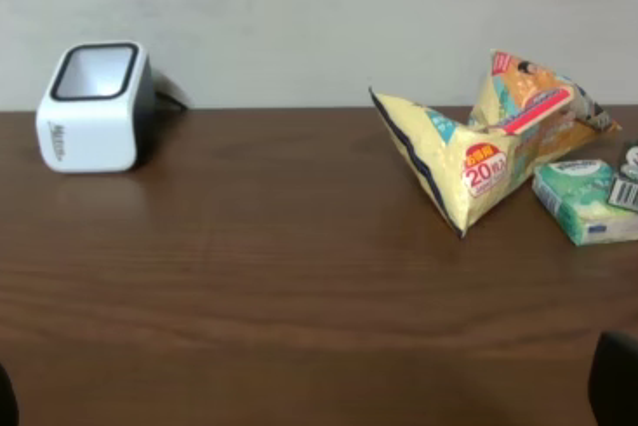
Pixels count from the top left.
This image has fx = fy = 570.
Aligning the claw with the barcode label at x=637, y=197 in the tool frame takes 231 millimetres to the right and 87 millimetres down.
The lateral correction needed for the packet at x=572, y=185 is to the right.
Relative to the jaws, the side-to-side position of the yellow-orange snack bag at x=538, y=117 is 190 millimetres to the right.
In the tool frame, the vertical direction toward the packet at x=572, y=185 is down.
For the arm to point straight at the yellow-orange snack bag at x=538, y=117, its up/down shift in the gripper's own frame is 55 millimetres down.
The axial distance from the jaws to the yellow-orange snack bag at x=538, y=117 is 345 millimetres.
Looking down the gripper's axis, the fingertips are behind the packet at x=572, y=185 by 303 millimetres.
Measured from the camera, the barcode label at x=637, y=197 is 373 millimetres away.
